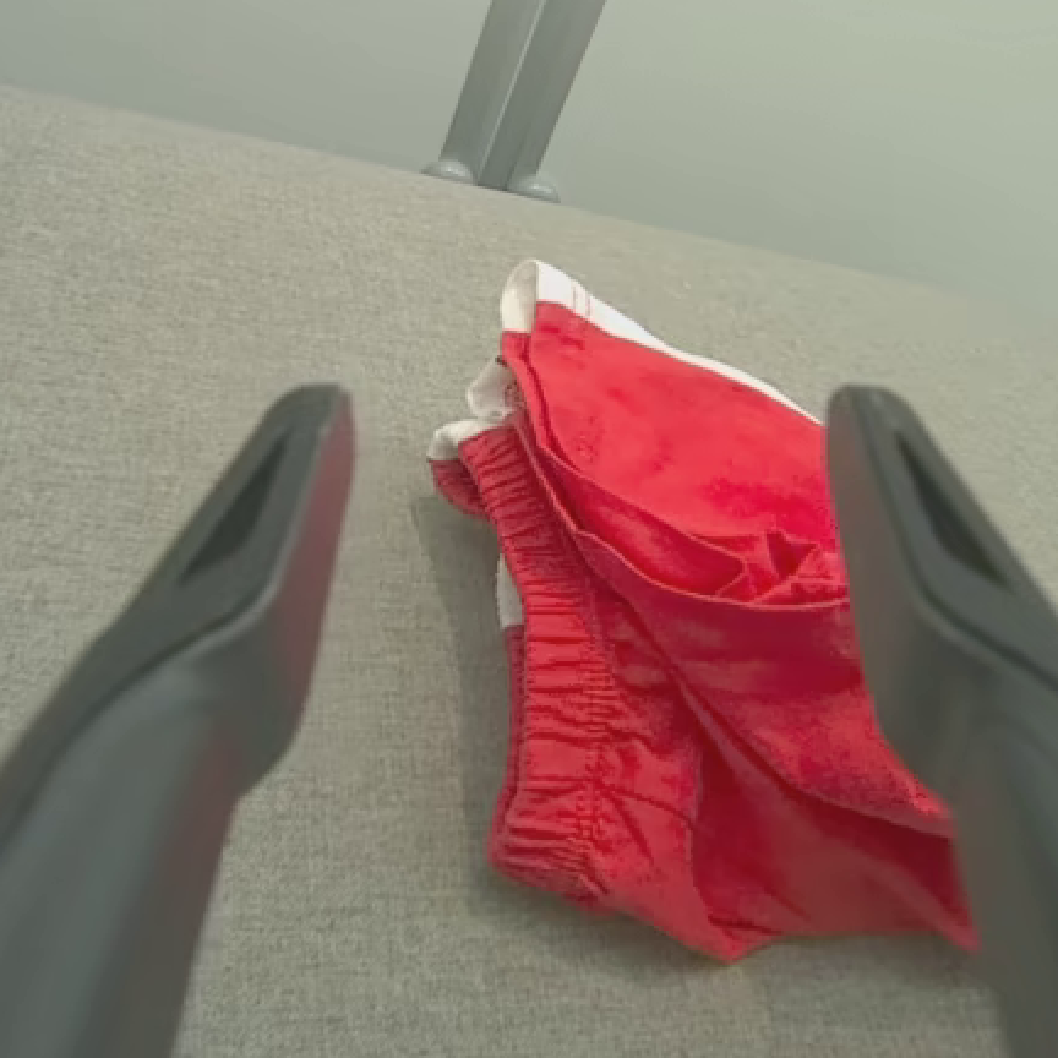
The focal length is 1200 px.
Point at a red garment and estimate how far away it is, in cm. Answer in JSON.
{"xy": [716, 809], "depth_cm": 24.9}
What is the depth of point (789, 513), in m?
0.295
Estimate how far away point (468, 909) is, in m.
0.243
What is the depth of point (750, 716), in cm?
23.6
